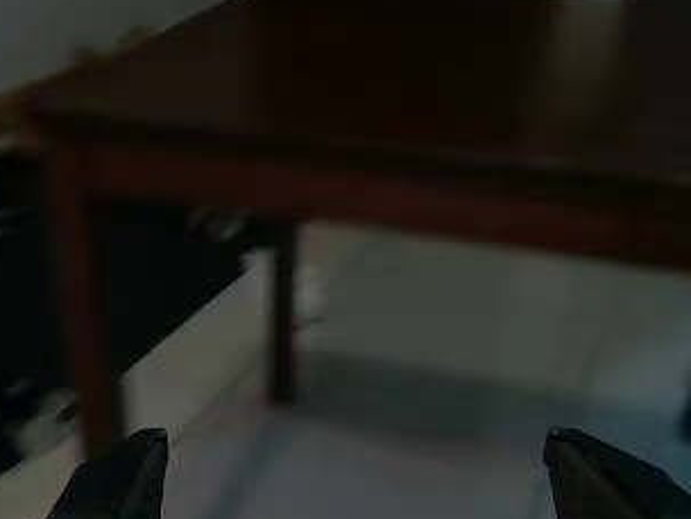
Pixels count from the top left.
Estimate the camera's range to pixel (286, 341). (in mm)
Around 1409 mm.
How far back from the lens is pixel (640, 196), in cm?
54.8 cm or so.
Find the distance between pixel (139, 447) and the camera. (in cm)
Close to 10.7 cm.
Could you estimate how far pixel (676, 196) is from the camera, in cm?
That's 53.9 cm.
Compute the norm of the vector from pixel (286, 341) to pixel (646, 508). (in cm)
Around 133.1 cm, point to point.
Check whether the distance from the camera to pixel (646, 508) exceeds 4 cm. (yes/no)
Yes
